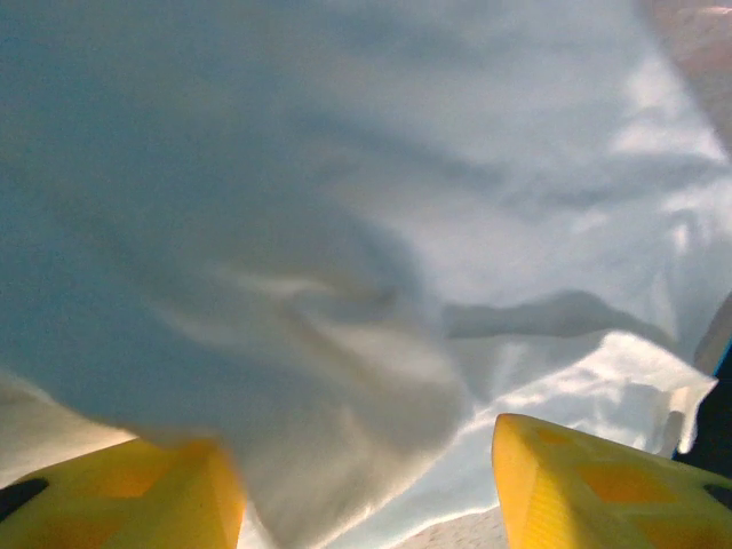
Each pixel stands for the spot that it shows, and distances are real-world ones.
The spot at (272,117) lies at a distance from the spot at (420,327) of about 9.2 centimeters.
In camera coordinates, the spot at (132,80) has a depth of 8.5 centimeters.
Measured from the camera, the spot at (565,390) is 25.9 centimeters away.
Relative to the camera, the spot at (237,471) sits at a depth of 8.5 centimeters.
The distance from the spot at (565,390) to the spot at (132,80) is 26.0 centimeters.
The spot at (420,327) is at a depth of 16.3 centimeters.
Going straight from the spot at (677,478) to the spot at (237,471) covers 7.4 centimeters.
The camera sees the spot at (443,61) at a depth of 12.8 centimeters.
